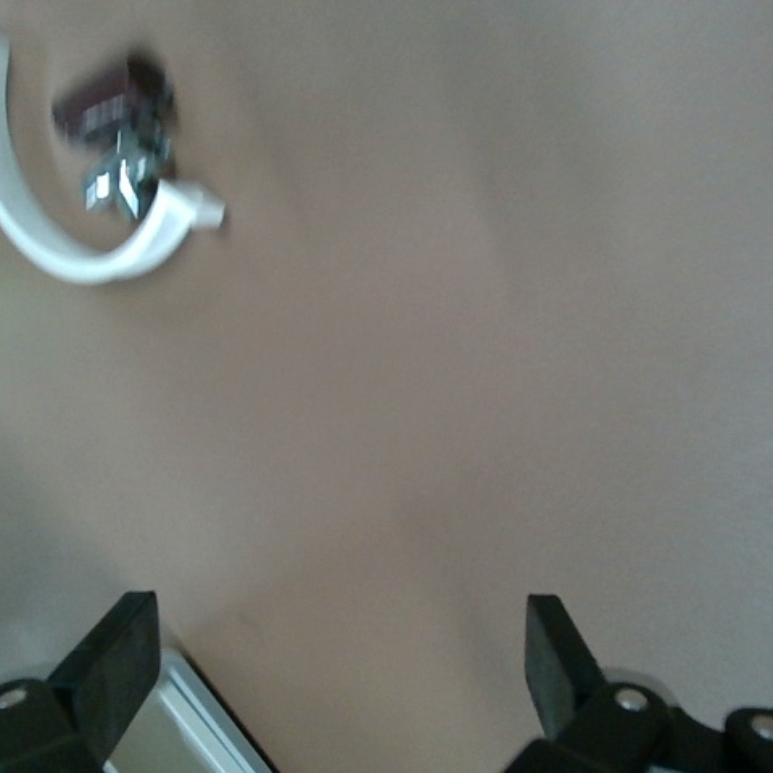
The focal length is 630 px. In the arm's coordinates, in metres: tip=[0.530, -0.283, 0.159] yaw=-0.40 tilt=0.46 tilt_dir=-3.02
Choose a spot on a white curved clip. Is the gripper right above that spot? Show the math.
White curved clip: pixel (181, 208)
Spot straight below the gripper: (491, 424)
Gap right in the picture ≈ -0.159 m
Gap up in the picture ≈ 0.104 m
Picture right, in the arm's axes = (cos(yaw), sin(yaw)) = (cos(-0.40), sin(-0.40)) = (0.921, -0.389)
Picture up, in the arm's axes = (-sin(yaw), cos(yaw)) = (0.389, 0.921)
Move = gap right · picture right + gap up · picture up = -0.159 · (0.921, -0.389) + 0.104 · (0.389, 0.921) = (-0.106, 0.158) m
Target = tip + move = (0.530, -0.283) + (-0.106, 0.158) = (0.424, -0.125) m
Length of the move = √((-0.106)² + 0.158²) = 0.190 m
Lined up (within 0.02 m)? 0.190 ≥ 0.02, so no
